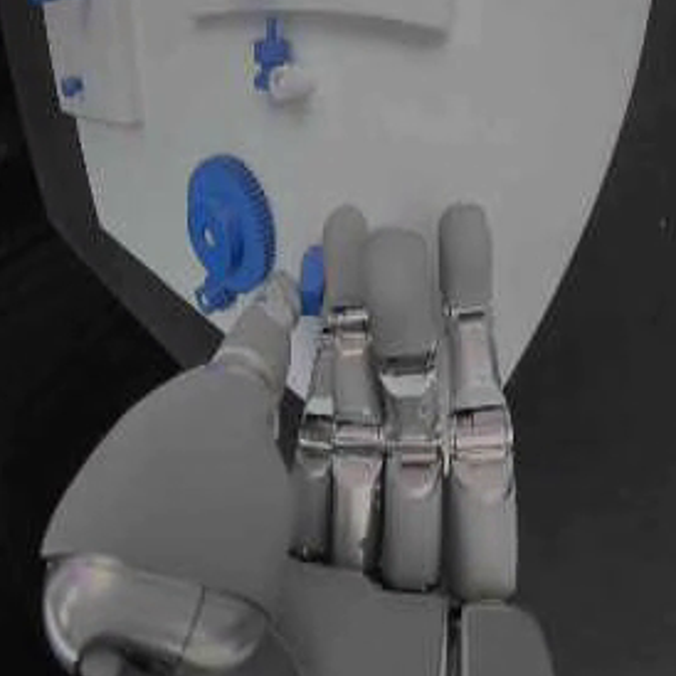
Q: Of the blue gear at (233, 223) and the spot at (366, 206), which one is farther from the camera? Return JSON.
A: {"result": "blue gear at (233, 223)"}
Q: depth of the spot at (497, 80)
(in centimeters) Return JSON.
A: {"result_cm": 8.5}
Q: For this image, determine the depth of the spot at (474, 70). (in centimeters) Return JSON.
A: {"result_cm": 8.7}
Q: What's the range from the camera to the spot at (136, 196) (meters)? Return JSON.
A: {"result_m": 0.234}
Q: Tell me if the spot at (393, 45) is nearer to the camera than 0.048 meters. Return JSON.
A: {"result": false}
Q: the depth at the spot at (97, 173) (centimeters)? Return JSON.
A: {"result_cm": 26.1}
